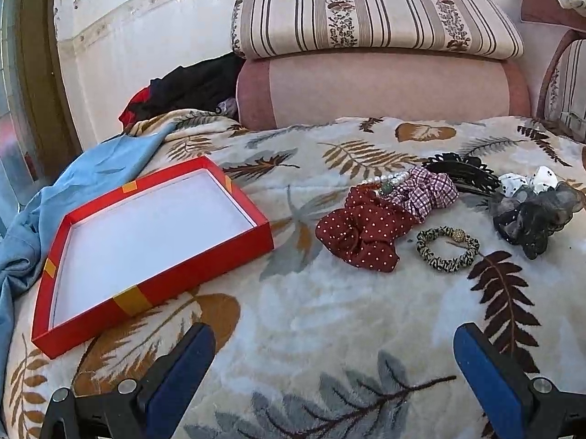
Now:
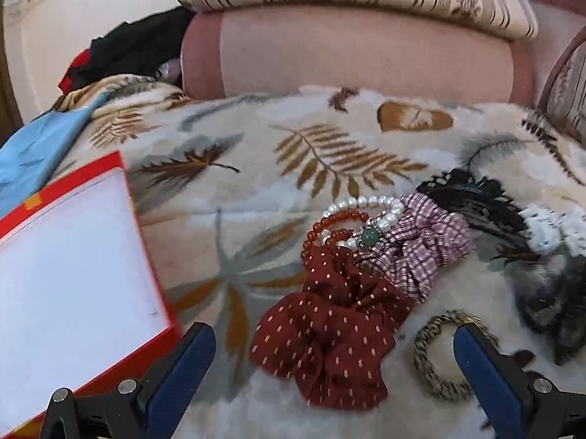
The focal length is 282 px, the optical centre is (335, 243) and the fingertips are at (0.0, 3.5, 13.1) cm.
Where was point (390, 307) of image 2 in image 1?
[400, 218]
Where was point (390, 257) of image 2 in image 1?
[400, 199]
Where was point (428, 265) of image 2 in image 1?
[423, 198]
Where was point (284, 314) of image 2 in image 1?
[335, 214]
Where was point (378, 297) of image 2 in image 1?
[392, 210]
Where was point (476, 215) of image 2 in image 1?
[463, 181]
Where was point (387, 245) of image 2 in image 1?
[398, 193]
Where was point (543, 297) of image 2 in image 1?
[509, 213]
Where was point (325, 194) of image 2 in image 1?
[359, 177]
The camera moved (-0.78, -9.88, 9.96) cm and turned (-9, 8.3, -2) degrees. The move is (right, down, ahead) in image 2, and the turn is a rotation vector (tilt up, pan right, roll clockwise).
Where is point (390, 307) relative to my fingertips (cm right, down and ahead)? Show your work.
Match in image 1: (400, 218)
Lens distortion: small
With the camera's turn undone = (400, 218) rotated by (9, -8.3, 2) degrees = (361, 175)
Disparity in y = 175 - 307 = -132 px
Pixels from centre = 175 - 243 = -68 px
Depth = (focal length * move down - pixels from centre * move ahead) / disparity = (282 * (-9.88) - (-68) * 9.96) / (-132) = (-2786.16 - (-677.28)) / (-132) = -2108.88 / (-132) = 16.0 cm
Right of the camera: about 3.2 cm
Down from the camera: about 3.8 cm
From the fingertips = (right, down, depth) - fingertips = (3.2, 3.8, 16.0) - (0.0, 3.5, 13.1) = (3.2, 0.3, 2.9) cm
Is that point where the fingertips would close? no
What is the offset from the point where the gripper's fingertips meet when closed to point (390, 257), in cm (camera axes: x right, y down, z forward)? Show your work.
Match in image 1: (400, 199)
Lens distortion: small
With the camera's turn undone = (400, 199) rotated by (9, -8.3, 2) degrees = (362, 155)
Disparity in y = 155 - 257 = -102 px
Pixels from centre = 155 - 243 = -88 px
Depth = (focal length * move down - pixels from centre * move ahead) / disparity = (282 * (-9.88) - (-88) * 9.96) / (-102) = (-2786.16 - (-876.48)) / (-102) = -1909.68 / (-102) = 18.7 cm
Right of the camera = (x - centre x) * depth / focal length = (390 - 335) * 18.7 / 282 = 3.6 cm
Down from the camera = (y - centre y) * depth / focal length = (257 - 243) * 18.7 / 282 = 0.9 cm
From the fingertips = (right, down, depth) - fingertips = (3.6, 0.9, 18.7) - (0.0, 3.5, 13.1) = (3.6, -2.6, 5.6) cm
Is that point where the fingertips would close? no
